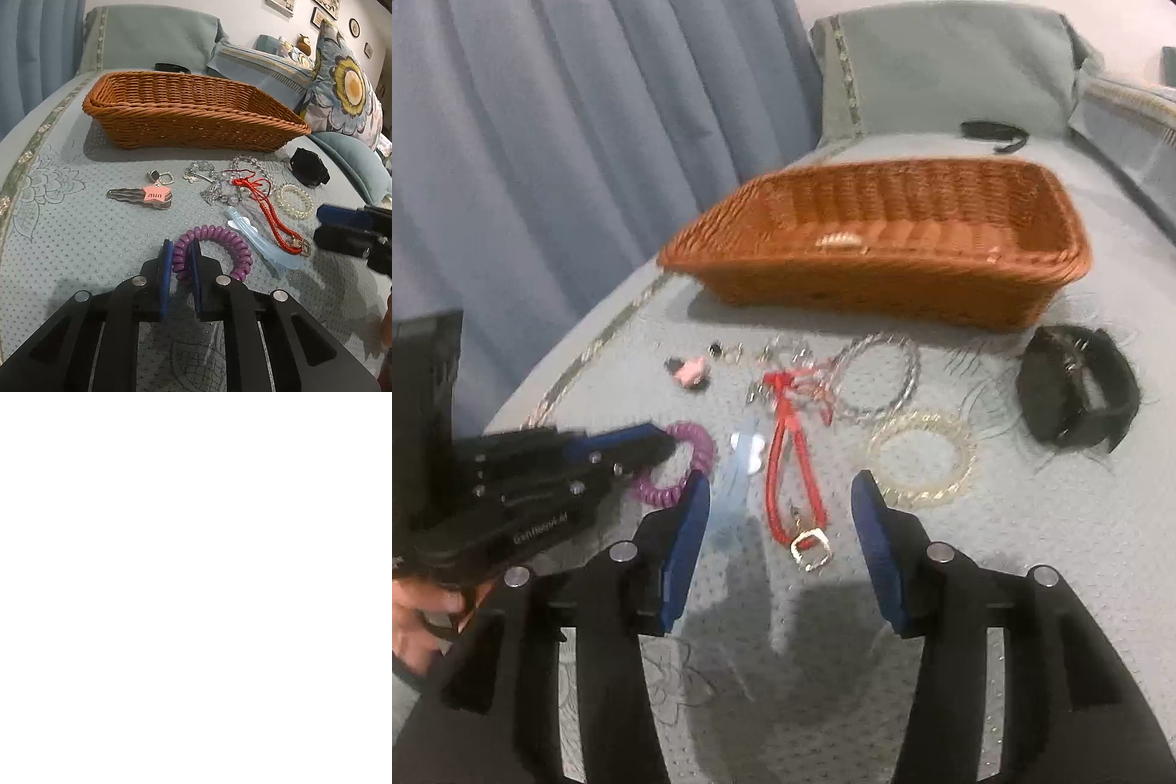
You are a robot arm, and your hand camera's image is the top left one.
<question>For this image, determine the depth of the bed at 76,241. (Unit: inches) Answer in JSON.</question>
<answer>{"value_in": 4.4}</answer>
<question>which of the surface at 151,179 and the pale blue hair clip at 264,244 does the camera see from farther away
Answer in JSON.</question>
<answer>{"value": "surface at 151,179"}</answer>
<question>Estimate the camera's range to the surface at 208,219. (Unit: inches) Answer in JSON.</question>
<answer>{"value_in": 6.0}</answer>
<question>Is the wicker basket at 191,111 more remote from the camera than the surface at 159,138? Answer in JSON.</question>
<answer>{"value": false}</answer>
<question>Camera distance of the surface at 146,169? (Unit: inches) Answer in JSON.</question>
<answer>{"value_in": 7.1}</answer>
